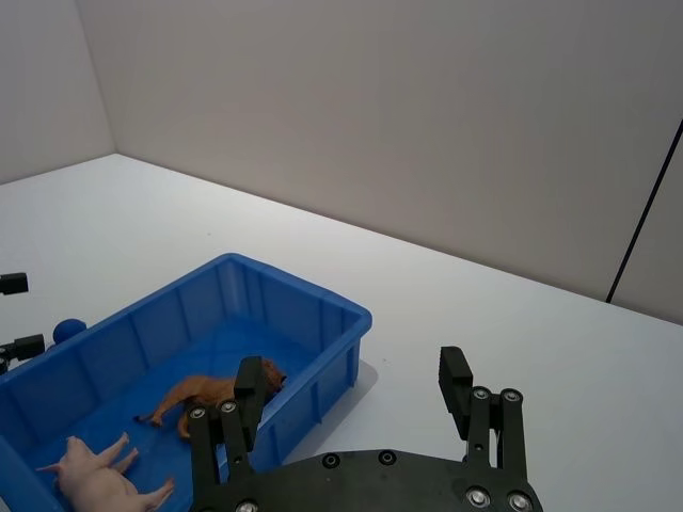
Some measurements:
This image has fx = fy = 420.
Depth of the white table near (554,342) from the viewer?
Options: 226 cm | 74 cm | 42 cm | 129 cm
Answer: 42 cm
Please estimate how far the box near (319,310) lies from the white table near (554,342).
Options: 24 cm | 47 cm | 94 cm | 12 cm
Answer: 24 cm
Looking at this photo, what's the depth of the box near (319,310)?
Options: 38 cm | 80 cm | 365 cm | 171 cm
Answer: 38 cm
Determine the distance from point (652,122) to point (400,400).
Options: 17 cm | 34 cm | 71 cm
Answer: 34 cm
Find the depth of point (654,156).
Options: 39 cm | 73 cm | 250 cm | 135 cm
Answer: 39 cm
